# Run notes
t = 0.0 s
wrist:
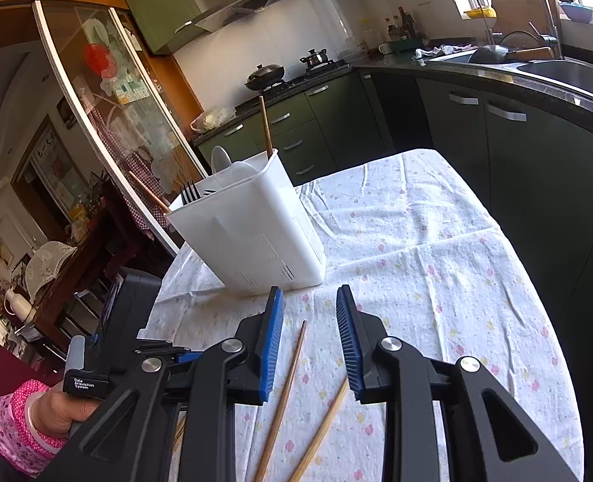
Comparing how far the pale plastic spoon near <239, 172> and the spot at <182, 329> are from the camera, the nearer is the pale plastic spoon near <239, 172>.
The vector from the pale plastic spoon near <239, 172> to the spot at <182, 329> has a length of 25.5cm.
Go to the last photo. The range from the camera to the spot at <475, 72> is 45.2cm.
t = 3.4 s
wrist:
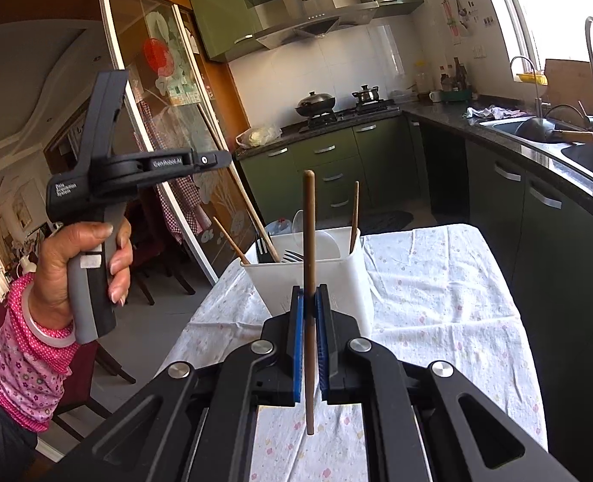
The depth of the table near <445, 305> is 34.2cm.
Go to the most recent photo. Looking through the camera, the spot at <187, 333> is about 48.3cm away.
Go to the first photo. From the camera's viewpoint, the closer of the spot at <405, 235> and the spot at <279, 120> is the spot at <405, 235>.
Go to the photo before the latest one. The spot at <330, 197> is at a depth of 46.0cm.
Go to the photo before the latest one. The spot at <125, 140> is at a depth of 110.0cm.
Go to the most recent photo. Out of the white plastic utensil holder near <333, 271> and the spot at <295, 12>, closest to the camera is the white plastic utensil holder near <333, 271>.
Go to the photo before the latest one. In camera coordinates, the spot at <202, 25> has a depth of 136.8cm.
